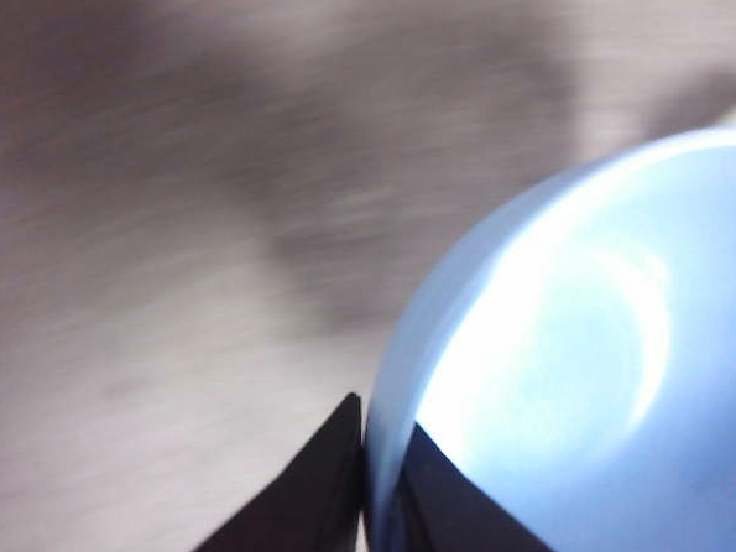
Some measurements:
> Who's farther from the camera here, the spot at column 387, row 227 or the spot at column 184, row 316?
The spot at column 387, row 227.
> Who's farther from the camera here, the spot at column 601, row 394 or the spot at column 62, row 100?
The spot at column 601, row 394.
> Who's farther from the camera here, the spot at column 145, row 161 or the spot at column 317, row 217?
The spot at column 317, row 217.
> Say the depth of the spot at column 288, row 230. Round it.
7 inches.
